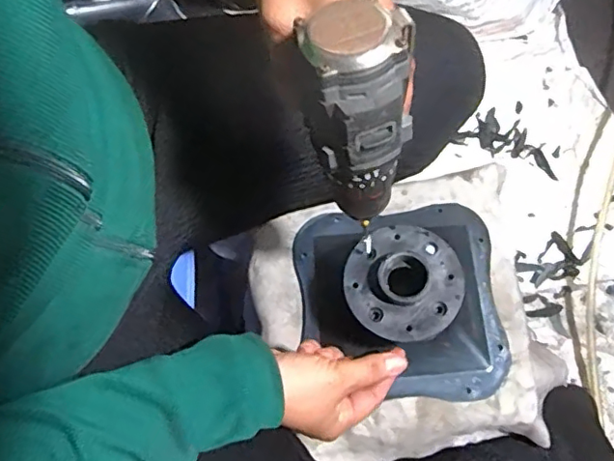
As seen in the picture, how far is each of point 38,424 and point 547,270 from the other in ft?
2.212

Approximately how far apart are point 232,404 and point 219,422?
0.013m

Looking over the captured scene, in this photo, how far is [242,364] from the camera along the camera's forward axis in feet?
1.254

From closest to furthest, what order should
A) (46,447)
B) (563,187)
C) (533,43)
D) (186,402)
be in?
(46,447) → (186,402) → (563,187) → (533,43)

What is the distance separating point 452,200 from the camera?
0.560m

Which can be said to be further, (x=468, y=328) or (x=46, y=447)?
(x=468, y=328)

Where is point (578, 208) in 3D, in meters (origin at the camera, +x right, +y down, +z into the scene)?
(0.402, -0.033, 0.812)

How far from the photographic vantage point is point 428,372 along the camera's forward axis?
1.649 ft

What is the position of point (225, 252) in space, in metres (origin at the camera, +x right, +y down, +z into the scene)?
(-0.087, 0.024, 0.609)

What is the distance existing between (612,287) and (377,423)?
471mm

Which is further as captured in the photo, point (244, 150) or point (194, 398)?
point (244, 150)

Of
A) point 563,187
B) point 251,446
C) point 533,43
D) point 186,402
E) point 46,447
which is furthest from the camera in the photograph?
point 533,43

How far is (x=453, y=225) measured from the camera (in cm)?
54.3

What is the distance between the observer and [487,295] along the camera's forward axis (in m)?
0.519

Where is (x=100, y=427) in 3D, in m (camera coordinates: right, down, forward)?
(-0.122, 0.117, 0.345)

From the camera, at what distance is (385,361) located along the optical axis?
16.83 inches

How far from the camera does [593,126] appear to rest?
832 millimetres

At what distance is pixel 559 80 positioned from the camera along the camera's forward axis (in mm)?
878

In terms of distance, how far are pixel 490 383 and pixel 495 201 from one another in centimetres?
18.0

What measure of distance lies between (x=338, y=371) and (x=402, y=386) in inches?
4.63

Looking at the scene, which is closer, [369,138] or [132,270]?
[369,138]

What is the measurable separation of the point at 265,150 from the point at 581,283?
1.736ft

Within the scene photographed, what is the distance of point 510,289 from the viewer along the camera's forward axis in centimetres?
52.5
